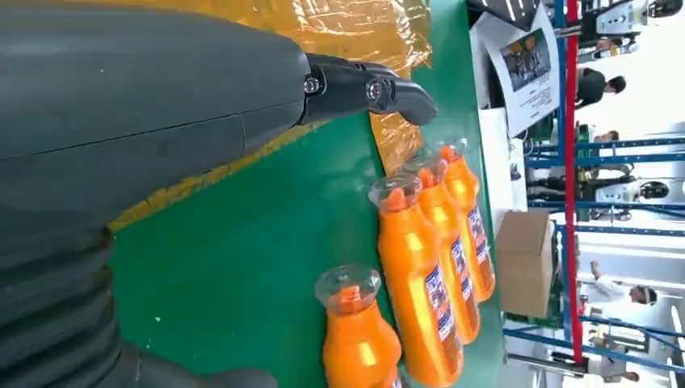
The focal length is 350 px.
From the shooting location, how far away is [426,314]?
1.319 feet

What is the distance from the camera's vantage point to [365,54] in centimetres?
38.2

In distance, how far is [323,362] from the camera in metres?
0.32

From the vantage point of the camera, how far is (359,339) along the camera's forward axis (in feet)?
1.00

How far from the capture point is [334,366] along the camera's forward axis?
0.31 meters

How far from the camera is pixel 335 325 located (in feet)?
1.00

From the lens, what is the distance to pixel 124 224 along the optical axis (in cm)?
18.6
